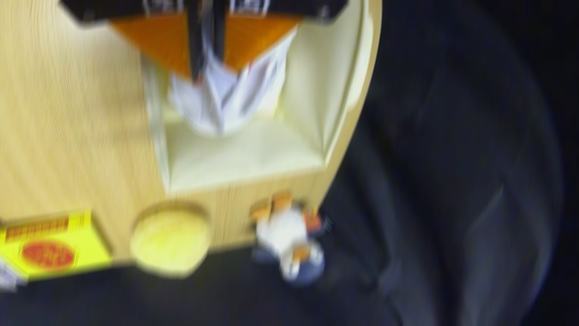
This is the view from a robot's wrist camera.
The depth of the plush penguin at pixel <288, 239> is 20.1 in.
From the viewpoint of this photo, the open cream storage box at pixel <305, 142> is 12.4 in away.
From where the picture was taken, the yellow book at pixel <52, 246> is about 11.2 in away.
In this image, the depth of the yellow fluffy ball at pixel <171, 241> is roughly 14.5 in.
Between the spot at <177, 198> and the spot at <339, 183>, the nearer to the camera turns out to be the spot at <177, 198>.
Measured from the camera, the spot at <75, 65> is 8.0 in away.
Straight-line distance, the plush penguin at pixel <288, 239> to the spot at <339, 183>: 23.1 in.
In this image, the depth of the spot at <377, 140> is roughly 37.2 in.
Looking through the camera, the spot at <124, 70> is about 9.9 in away.
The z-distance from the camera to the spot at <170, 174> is 8.6 in.
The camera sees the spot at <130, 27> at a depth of 2.8 in.
